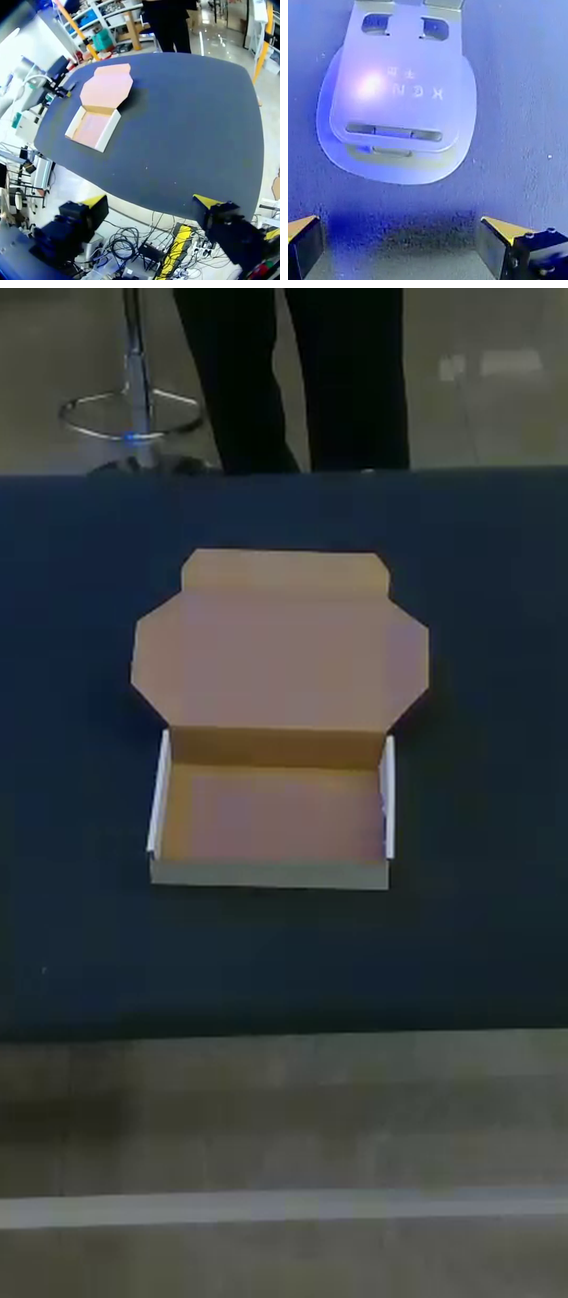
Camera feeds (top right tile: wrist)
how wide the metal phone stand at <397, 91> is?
82 millimeters
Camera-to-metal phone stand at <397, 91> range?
100 millimeters
